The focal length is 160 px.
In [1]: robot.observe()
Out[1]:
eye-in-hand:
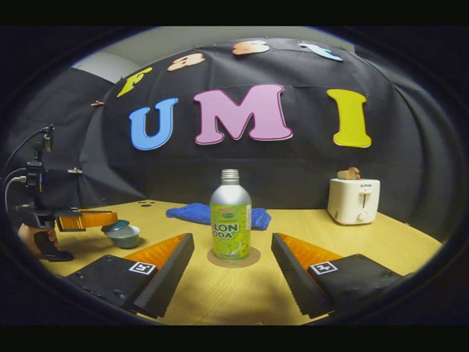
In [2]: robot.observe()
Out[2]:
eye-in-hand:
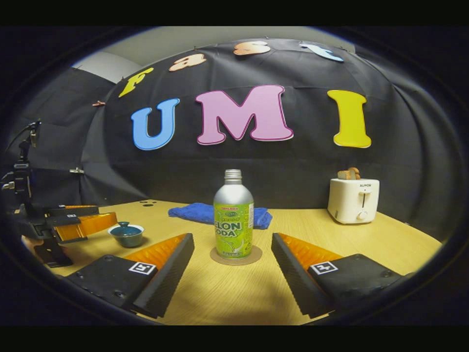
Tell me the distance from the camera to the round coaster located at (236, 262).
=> approximately 0.221 m
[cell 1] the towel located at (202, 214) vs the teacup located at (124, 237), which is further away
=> the towel
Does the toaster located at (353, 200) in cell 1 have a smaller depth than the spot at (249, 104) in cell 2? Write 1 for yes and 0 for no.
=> 1
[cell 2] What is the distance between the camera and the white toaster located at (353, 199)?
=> approximately 0.306 m
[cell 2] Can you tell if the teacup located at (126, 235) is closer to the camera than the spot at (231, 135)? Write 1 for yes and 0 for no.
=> 1
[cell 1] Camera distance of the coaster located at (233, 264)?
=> approximately 0.217 m
